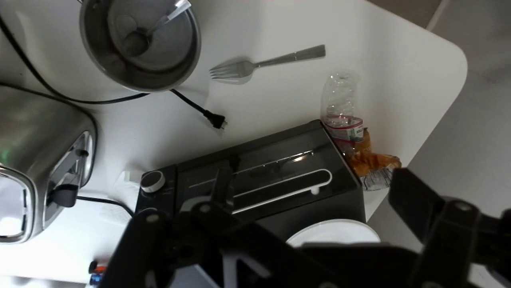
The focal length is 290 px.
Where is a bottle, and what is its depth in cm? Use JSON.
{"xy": [341, 119], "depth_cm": 58.0}
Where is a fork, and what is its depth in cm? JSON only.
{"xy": [240, 69], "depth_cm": 51.3}
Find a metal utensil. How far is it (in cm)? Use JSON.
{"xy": [137, 41], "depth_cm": 45.2}
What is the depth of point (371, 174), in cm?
58.6
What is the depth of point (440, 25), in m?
1.25
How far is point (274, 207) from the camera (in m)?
0.42
